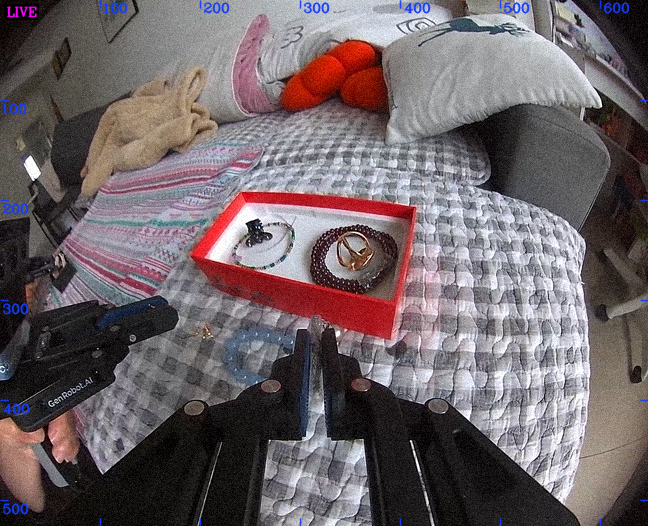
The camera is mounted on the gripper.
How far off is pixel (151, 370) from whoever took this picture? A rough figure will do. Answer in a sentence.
It's 20 cm away.

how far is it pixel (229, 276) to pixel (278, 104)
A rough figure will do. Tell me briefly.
Just about 78 cm.

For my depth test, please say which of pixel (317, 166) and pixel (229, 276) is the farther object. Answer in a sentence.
It's pixel (317, 166).

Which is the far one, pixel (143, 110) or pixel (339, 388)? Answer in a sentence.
Pixel (143, 110), it's more distant.

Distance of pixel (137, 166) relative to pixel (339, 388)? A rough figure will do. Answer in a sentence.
It comes to 102 cm.

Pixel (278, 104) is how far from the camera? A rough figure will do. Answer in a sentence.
Pixel (278, 104) sits about 71 cm away.

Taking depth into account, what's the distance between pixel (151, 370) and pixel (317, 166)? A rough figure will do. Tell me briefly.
About 36 cm apart.

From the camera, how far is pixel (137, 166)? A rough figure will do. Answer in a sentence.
I'd estimate 69 cm.

